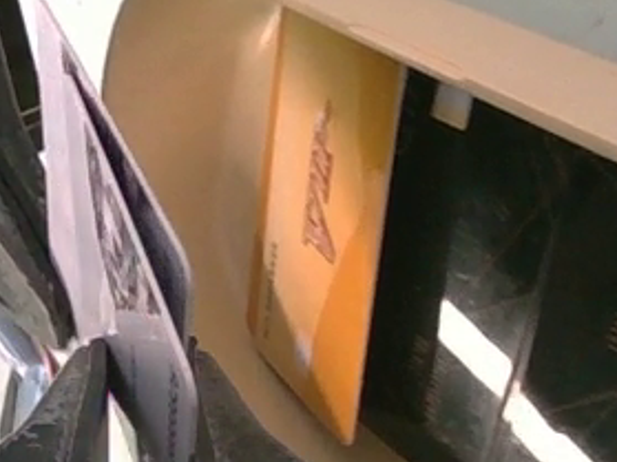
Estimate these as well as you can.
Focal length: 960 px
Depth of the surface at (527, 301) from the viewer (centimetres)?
~17.0 centimeters.

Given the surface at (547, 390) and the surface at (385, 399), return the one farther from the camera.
The surface at (385, 399).

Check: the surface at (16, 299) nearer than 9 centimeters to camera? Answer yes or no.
No.

